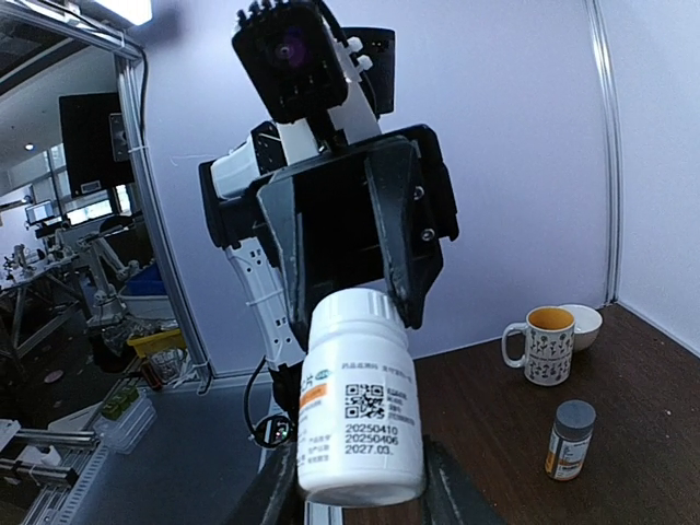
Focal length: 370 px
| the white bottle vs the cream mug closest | The white bottle |
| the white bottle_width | 3 cm |
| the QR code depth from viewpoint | 8 cm |
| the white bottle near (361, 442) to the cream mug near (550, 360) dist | 59 cm |
